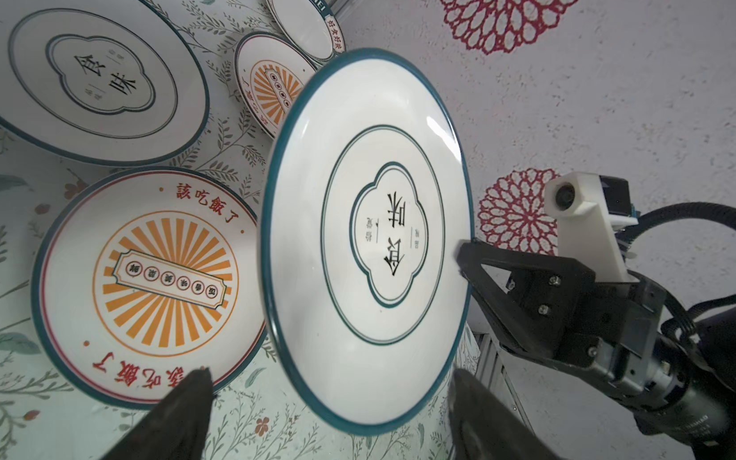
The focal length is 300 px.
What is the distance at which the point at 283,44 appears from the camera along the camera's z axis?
0.415 meters

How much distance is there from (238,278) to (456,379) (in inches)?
9.44

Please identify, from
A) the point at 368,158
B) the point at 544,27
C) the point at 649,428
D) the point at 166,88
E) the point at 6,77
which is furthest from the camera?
the point at 544,27

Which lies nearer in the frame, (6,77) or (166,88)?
(6,77)

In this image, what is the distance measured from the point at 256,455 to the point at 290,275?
9.24 inches

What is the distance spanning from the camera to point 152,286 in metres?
0.221

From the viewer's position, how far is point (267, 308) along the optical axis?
99 mm

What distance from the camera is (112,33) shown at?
0.791 ft

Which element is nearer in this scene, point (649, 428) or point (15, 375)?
point (15, 375)

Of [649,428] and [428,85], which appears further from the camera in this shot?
[649,428]

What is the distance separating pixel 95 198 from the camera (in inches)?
7.75

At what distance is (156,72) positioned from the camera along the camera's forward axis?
0.265m

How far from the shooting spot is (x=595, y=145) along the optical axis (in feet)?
1.701

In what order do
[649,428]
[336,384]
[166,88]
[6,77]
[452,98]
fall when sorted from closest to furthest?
1. [336,384]
2. [6,77]
3. [649,428]
4. [166,88]
5. [452,98]

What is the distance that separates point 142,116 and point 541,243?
2.128 ft

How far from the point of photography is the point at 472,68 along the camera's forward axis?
554 millimetres

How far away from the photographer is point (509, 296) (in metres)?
0.227

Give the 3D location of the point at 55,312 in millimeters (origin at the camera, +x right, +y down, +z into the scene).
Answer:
(-201, 50, 168)

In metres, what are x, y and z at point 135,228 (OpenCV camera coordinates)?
(-0.191, -0.001, 0.222)

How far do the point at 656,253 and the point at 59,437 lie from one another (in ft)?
2.442

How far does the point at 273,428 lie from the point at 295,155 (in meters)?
0.265

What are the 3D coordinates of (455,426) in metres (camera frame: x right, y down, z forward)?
(0.025, 0.055, 0.097)

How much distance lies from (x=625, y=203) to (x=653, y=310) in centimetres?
8.2
